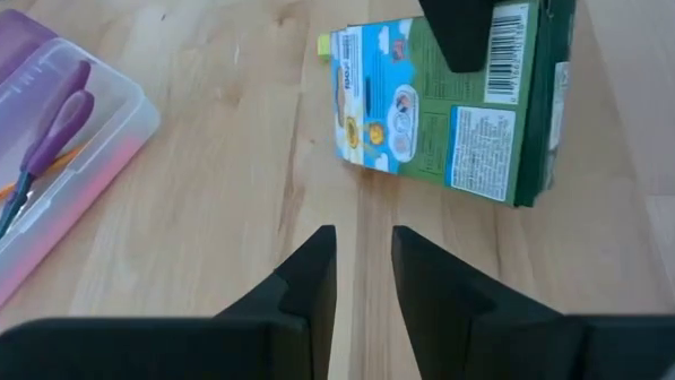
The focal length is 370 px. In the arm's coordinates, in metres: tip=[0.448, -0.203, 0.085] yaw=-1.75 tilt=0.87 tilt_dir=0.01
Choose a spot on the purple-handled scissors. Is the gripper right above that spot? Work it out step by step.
Purple-handled scissors: pixel (69, 106)
Where the gripper would land: (392, 298)
Gap right in the image ~ -0.232 m
Gap up in the image ~ 0.147 m
Image right, in the arm's axes = (cos(yaw), sin(yaw)) = (cos(-1.75), sin(-1.75)) = (-0.178, -0.984)
Image up, in the arm's axes = (-sin(yaw), cos(yaw)) = (0.984, -0.178)
Move = gap right * image right + gap up * image up = -0.232 * (-0.178, -0.984) + 0.147 * (0.984, -0.178) = (0.186, 0.202) m
New position = tip + move = (0.448, -0.203) + (0.186, 0.202) = (0.634, -0.001) m
Distance to move = sqrt(0.186**2 + 0.202**2) = 0.275 m
Lined up (within 0.02 m)? 0.275 >= 0.02, so no
